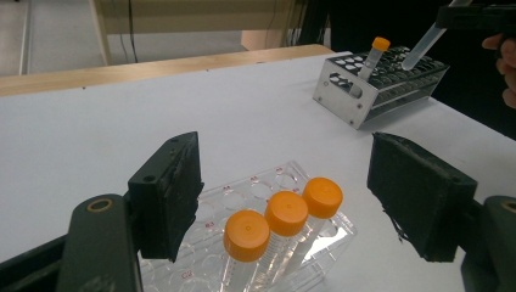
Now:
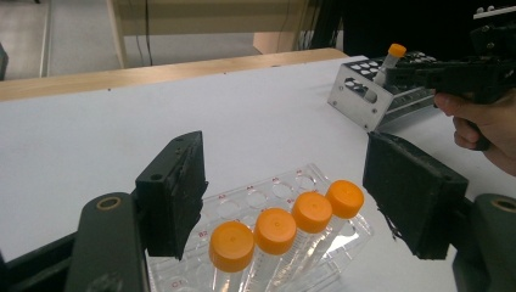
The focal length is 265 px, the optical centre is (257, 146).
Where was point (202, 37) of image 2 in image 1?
[189, 35]
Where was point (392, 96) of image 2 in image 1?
[377, 91]
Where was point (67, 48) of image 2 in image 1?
[48, 47]
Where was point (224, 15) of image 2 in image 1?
[210, 12]
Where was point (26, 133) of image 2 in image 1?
out of view
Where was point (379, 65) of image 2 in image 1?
[363, 59]
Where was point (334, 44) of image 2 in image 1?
[321, 41]
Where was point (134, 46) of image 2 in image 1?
[118, 45]
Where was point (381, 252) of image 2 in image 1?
[367, 251]
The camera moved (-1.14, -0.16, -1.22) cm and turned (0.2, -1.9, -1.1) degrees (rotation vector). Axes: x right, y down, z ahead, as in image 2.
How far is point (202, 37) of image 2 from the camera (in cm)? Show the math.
Same point in image 1: (189, 35)
Lens distortion: small
Without the rotation = (189, 35) rotated by (-0.2, 1.9, 1.1) degrees = (200, 36)
Disparity in x = 200 − 202 = -2 px, too small to triangulate
Depth by eye ≈ 246.0 cm
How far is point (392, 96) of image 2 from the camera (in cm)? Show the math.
Same point in image 1: (377, 91)
Lens distortion: small
Without the rotation = (377, 91) rotated by (-0.2, 1.9, 1.1) degrees = (389, 94)
Disparity in x = 389 − 392 = -3 px, too small to triangulate
Depth by eye ≈ 37.5 cm
